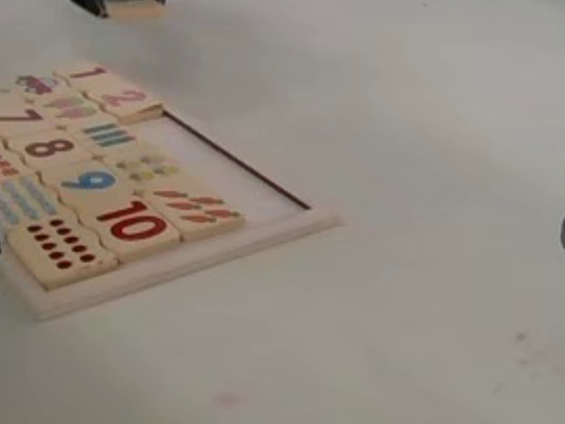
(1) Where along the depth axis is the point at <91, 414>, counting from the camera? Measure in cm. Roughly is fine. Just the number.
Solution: 22
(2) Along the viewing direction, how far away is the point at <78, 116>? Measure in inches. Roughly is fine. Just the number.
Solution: 15
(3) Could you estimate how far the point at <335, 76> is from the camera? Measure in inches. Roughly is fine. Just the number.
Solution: 18
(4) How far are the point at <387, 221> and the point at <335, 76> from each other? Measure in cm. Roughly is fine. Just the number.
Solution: 16
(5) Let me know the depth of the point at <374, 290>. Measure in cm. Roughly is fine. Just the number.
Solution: 29
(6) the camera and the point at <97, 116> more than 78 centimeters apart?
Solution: Nope
